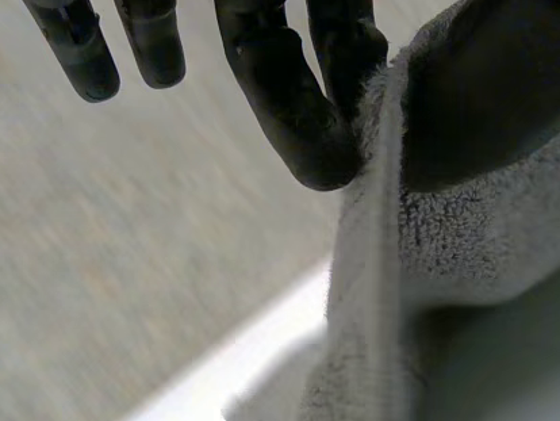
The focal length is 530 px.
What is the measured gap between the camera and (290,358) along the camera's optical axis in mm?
488

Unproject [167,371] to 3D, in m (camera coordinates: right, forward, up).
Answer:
(-0.136, 0.646, -0.196)

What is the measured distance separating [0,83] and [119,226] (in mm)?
198

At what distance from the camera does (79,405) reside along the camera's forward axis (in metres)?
0.625

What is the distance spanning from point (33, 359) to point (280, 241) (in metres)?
0.316

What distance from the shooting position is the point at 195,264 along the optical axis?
655 millimetres

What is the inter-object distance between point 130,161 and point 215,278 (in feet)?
0.559

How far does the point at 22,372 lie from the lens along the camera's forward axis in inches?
24.12

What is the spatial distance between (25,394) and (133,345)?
0.417 ft

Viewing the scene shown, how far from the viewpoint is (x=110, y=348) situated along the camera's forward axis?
2.078 ft

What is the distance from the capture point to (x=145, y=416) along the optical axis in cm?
59.9

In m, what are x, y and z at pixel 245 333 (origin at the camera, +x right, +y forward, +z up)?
(-0.041, 0.635, -0.148)

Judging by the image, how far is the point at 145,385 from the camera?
641 millimetres

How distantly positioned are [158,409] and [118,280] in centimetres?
15.5

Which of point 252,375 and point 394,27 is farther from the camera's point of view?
point 394,27

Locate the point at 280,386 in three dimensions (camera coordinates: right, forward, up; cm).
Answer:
(0.1, 45.0, -15.1)

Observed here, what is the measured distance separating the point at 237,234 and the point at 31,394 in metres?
0.296

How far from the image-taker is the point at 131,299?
639mm

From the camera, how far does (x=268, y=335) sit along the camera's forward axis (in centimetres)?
57.8
